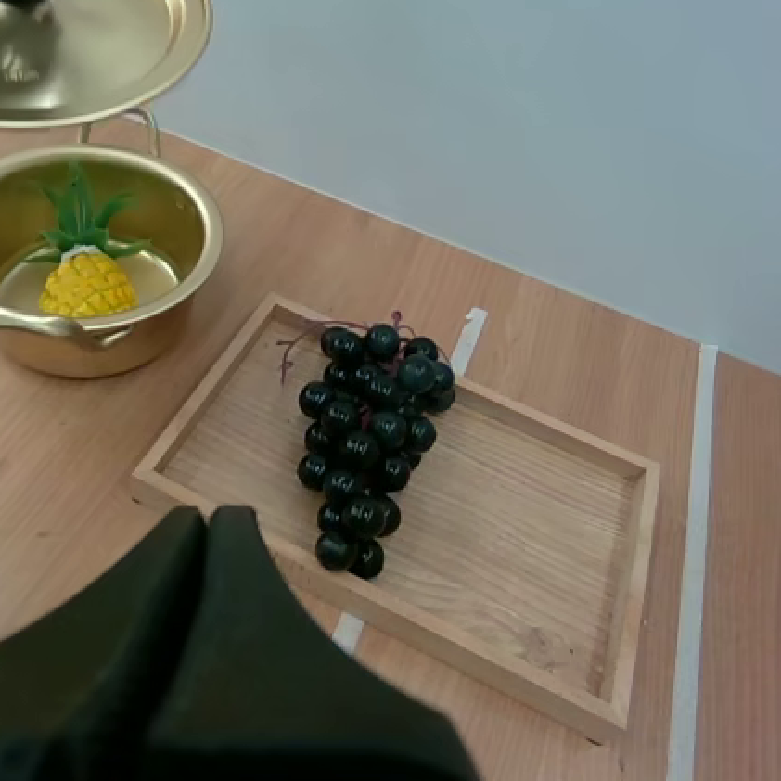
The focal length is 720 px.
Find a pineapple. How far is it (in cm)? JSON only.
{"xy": [88, 284], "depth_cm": 41.3}
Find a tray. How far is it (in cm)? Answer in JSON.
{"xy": [512, 577], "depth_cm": 37.7}
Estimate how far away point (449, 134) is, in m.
0.508
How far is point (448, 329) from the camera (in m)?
0.505
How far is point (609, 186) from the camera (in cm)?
48.2
